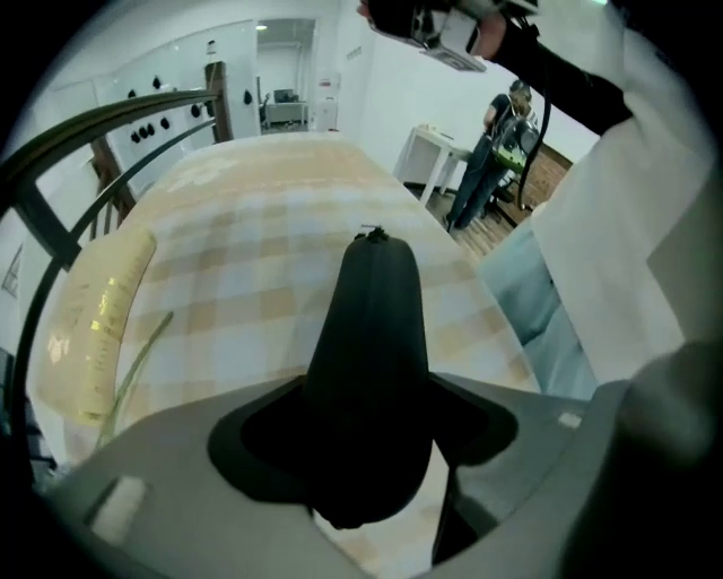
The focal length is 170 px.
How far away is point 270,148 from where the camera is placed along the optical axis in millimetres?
341

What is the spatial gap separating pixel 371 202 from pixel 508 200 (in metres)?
2.298

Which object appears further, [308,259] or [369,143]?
[369,143]

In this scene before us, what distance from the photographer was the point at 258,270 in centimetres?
14.8

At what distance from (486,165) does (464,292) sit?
163.1cm

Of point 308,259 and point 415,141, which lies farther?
point 415,141

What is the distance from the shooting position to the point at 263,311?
0.129 m

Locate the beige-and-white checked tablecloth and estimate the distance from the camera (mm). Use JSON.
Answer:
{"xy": [261, 261], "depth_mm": 154}

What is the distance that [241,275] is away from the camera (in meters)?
0.142

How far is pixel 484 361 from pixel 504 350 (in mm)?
39

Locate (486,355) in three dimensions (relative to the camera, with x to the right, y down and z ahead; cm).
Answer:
(12.5, 6.4, 14.5)

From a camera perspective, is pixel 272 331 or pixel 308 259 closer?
pixel 272 331

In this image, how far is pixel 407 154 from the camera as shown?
1517 mm

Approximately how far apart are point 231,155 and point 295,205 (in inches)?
14.04

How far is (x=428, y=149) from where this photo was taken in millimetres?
1483

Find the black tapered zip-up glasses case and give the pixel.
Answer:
[367, 329]

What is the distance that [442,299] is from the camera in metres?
0.170

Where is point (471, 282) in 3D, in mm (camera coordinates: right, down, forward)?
(136, -13, 193)

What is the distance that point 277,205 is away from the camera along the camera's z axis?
0.206 m
